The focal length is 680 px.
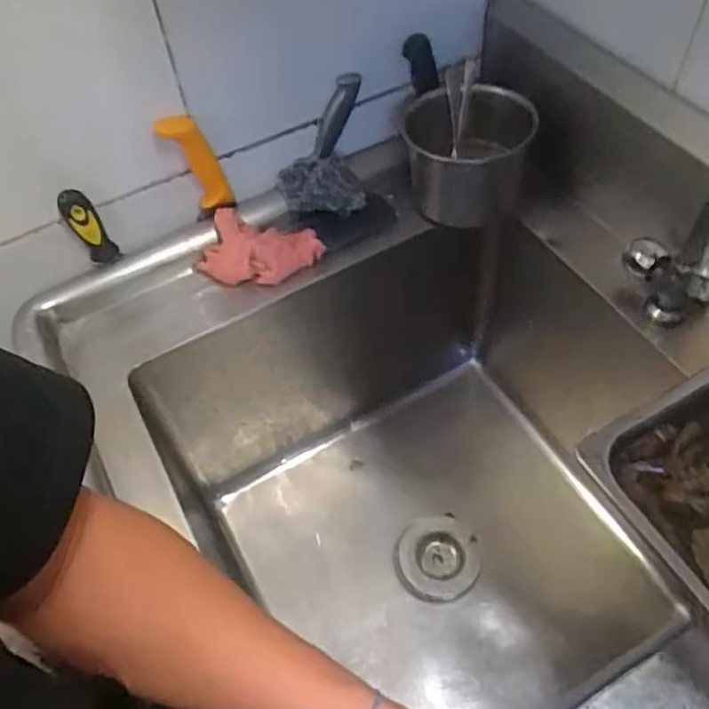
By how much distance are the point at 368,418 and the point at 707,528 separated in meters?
0.59

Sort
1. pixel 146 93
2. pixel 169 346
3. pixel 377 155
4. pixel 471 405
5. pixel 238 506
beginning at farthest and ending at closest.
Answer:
pixel 471 405
pixel 238 506
pixel 377 155
pixel 169 346
pixel 146 93

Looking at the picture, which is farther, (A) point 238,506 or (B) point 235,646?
(A) point 238,506

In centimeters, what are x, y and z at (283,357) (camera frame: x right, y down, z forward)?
(-9.3, 0.4, 89.2)

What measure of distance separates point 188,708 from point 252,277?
50.0cm

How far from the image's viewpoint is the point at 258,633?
382mm

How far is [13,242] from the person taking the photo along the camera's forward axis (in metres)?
0.75

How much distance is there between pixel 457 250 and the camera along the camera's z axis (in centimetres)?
88.7

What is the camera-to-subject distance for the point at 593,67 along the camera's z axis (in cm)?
76.2

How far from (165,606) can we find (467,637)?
0.61m

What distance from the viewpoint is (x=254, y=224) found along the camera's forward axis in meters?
0.82

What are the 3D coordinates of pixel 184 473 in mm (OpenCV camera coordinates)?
(-221, 155, 881)

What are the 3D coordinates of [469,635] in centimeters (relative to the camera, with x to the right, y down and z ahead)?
(15.0, 36.6, 88.5)

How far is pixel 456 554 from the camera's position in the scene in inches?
37.39

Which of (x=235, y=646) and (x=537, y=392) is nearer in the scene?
(x=235, y=646)

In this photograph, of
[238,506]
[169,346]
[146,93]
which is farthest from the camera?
[238,506]

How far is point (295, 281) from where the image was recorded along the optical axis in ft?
2.64

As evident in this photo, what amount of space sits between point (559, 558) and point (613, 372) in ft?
0.98

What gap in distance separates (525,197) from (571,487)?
0.45m

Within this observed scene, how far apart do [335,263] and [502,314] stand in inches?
12.31

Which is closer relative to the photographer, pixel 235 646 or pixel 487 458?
pixel 235 646

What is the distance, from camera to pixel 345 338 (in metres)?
0.95

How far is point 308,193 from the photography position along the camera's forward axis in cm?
80.1
